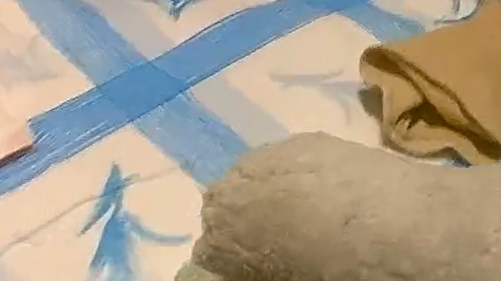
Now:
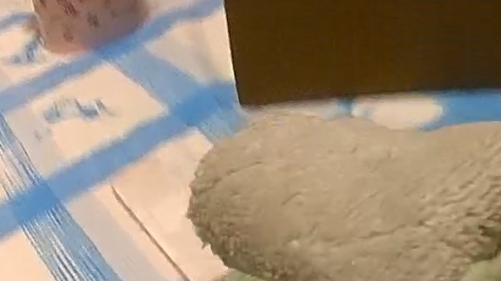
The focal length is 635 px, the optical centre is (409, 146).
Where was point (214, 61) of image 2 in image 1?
out of view
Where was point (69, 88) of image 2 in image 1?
out of view
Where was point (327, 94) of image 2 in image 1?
out of view
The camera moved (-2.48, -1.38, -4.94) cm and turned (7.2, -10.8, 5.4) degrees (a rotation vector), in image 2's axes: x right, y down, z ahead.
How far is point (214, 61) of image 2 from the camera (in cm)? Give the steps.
Same point in image 1: out of view, so can't triangulate
Estimated depth ≈ 39.5 cm
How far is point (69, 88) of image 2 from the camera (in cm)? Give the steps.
Same point in image 1: out of view, so can't triangulate
Estimated depth ≈ 37.2 cm
